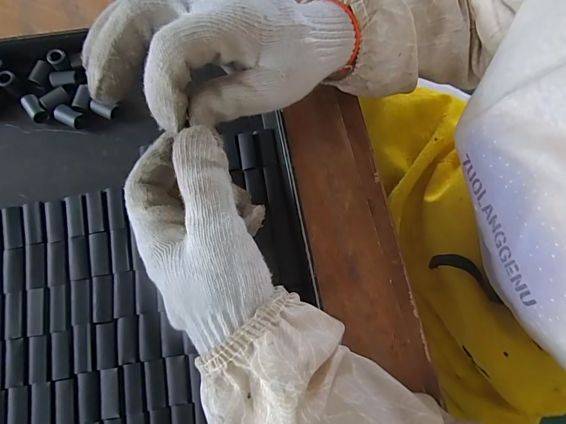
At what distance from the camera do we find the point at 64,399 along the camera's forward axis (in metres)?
0.238

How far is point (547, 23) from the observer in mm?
220

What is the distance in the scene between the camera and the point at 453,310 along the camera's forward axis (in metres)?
0.395

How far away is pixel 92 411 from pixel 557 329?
29.9 centimetres

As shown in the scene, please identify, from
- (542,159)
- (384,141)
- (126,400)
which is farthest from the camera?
(384,141)

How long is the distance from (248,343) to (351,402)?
0.240 ft

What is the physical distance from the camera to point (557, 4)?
0.708 feet

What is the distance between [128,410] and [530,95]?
1.070ft

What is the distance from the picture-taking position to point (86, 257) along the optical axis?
0.852ft

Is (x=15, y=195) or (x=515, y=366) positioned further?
(x=515, y=366)

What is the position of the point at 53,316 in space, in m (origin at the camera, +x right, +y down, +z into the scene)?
(-0.161, 0.074, 0.250)

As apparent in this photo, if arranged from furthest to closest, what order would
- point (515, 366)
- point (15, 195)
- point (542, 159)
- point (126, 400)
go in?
point (515, 366), point (15, 195), point (126, 400), point (542, 159)

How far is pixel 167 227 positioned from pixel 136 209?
0.071 ft

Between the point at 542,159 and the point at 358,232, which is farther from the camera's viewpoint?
the point at 358,232

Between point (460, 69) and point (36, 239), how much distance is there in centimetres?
38.3

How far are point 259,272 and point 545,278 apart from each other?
16.7 centimetres

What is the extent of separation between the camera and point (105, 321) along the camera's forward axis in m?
0.250

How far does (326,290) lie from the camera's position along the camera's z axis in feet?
0.914

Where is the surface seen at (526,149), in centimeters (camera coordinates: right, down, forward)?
(14.1, -3.6, 20.5)

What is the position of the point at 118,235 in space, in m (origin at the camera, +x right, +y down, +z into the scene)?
(-0.122, 0.017, 0.265)

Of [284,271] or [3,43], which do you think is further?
[3,43]

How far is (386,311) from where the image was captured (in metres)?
0.279

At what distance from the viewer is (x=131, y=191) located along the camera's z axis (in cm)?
20.4
